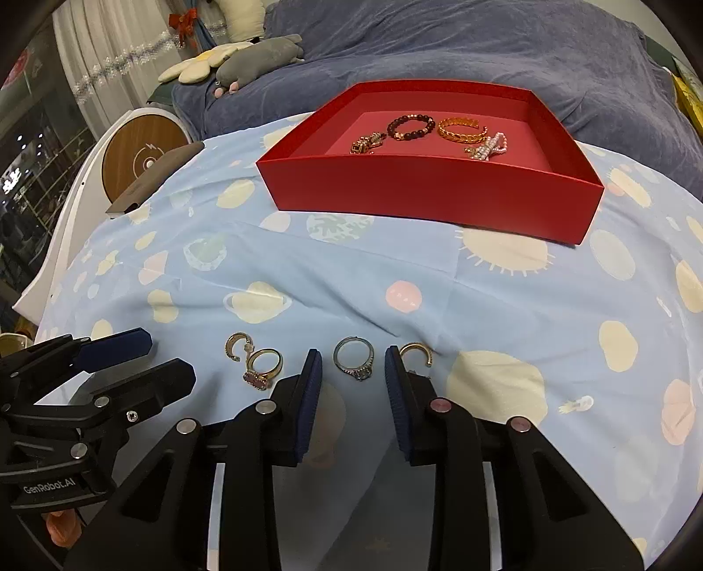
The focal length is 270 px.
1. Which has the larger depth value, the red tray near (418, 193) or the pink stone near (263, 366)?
the red tray
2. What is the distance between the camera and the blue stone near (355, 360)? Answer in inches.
around 5.1 in
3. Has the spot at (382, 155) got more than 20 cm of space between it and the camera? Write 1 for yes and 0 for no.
0
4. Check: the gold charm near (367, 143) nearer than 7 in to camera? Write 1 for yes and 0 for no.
0
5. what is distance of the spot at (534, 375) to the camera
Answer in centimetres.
around 10.3 cm
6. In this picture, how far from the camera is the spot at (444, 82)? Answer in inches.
around 10.3 in
